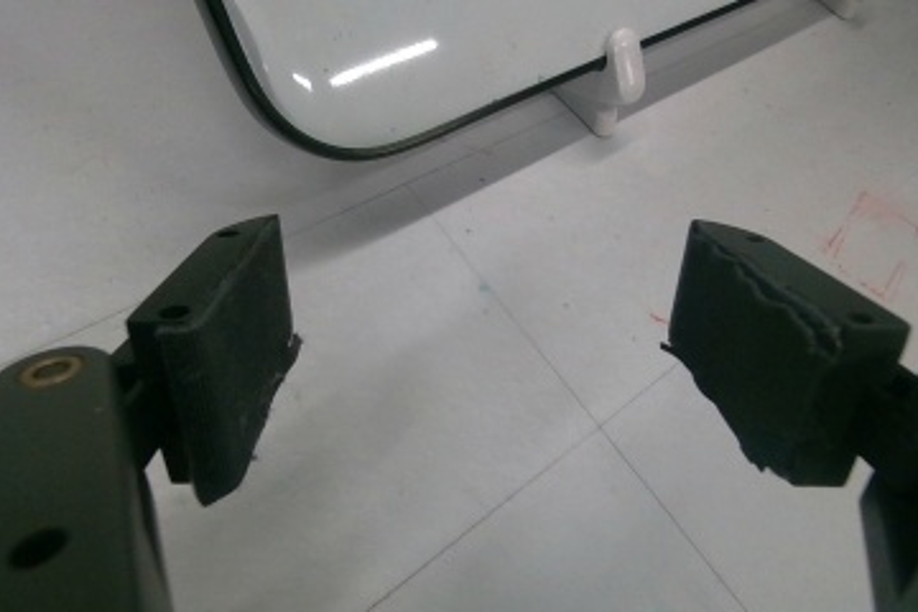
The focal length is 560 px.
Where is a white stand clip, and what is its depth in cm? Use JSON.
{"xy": [605, 90], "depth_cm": 18.2}
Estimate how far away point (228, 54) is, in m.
0.119
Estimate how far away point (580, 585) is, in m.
0.129
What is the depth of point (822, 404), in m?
0.074
